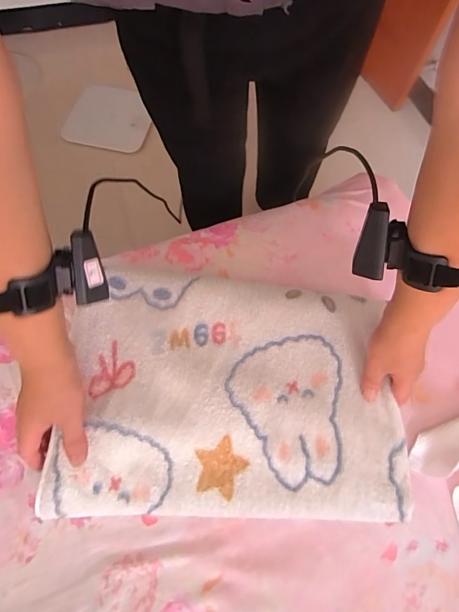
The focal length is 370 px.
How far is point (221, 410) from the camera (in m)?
0.42
